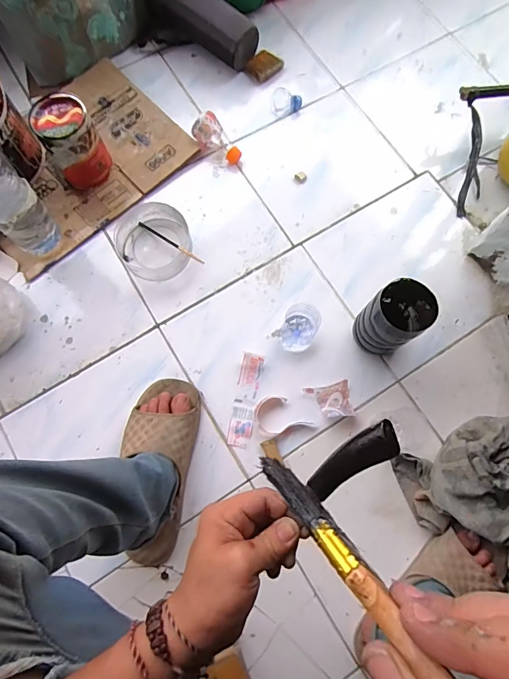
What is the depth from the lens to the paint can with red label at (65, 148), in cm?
75.0
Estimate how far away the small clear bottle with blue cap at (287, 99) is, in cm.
84.3
